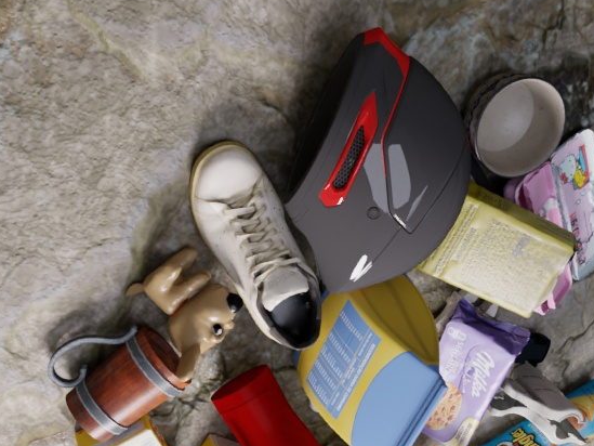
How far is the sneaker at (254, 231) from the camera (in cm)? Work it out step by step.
Edges: (204, 149), (309, 345)
Real size parallel to the image plane ≈ 23.1 cm
Size in pixels = √((309 − 204)² + (345 − 149)²) = 222 px
Focal length ≈ 990 px
Depth = focal length × real size / size in pixels = 990 × 23.1 / 222 = 103.0 cm
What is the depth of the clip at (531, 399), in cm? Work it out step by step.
Edges: (494, 395), (585, 441)
Real size parallel to the image plane ≈ 13.5 cm
Size in pixels = √((585 − 494)² + (441 − 395)²) = 102 px
Depth = focal length × real size / size in pixels = 990 × 13.5 / 102 = 131.0 cm
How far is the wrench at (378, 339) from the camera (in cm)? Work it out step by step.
Edges: (299, 376), (435, 321)
Real size parallel to the image plane ≈ 18.4 cm
Size in pixels = √((435 − 299)² + (376 − 321)²) = 147 px
Depth = focal length × real size / size in pixels = 990 × 18.4 / 147 = 123.9 cm
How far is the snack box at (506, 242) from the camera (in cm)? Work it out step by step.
Edges: (450, 230), (555, 282)
Real size parallel to the image plane ≈ 13.5 cm
Size in pixels = √((555 − 450)² + (282 − 230)²) = 117 px
Depth = focal length × real size / size in pixels = 990 × 13.5 / 117 = 114.2 cm
